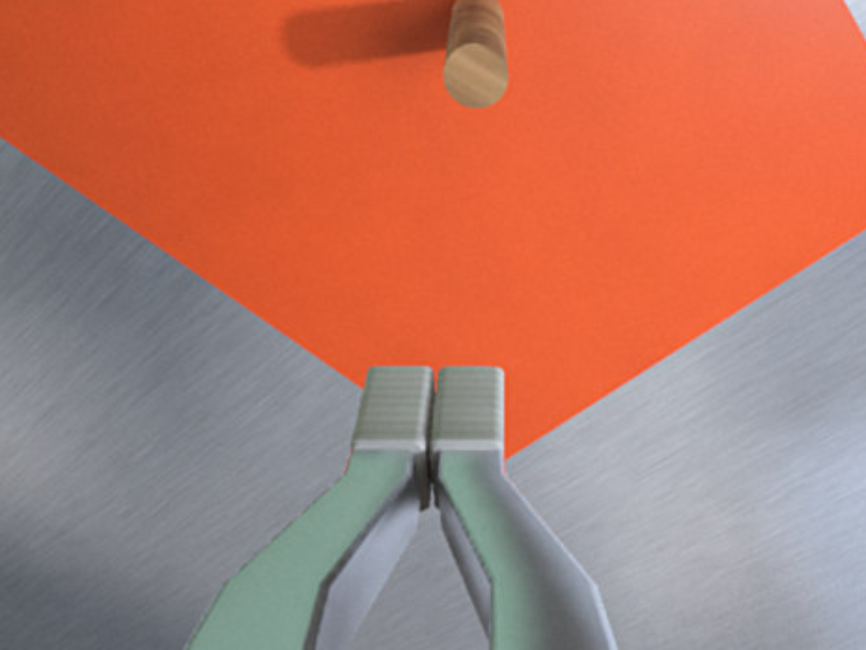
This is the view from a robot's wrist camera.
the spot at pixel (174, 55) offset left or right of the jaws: 0.145 m left.
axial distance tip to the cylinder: 0.178 m.
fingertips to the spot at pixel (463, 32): 0.195 m.
